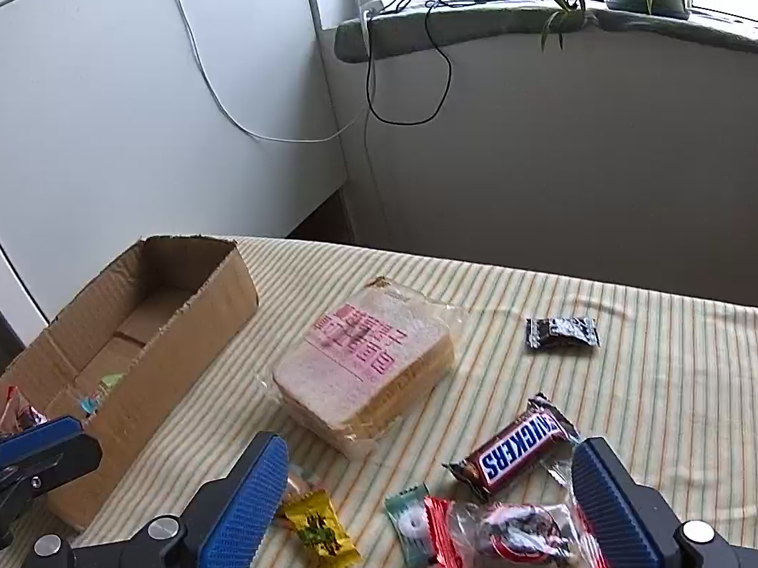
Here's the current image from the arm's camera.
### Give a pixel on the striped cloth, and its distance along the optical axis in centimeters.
(710, 417), 23.6 cm

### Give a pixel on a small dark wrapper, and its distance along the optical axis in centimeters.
(562, 332), 29.8 cm

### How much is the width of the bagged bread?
10.6 cm

